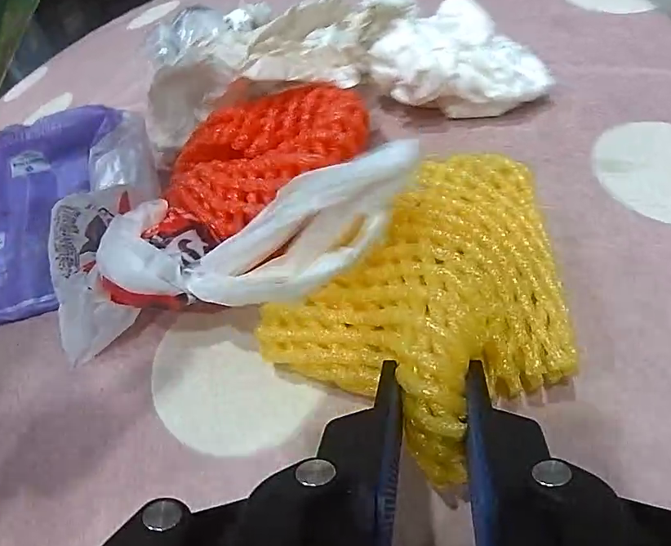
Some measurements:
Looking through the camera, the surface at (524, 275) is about 13.3 centimeters away.
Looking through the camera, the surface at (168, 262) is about 14.1 centimeters away.
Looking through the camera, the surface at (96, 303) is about 17.4 centimeters away.
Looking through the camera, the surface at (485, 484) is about 7.4 centimeters away.
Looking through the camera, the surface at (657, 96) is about 20.1 centimeters away.
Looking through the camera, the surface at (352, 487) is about 7.7 centimeters away.
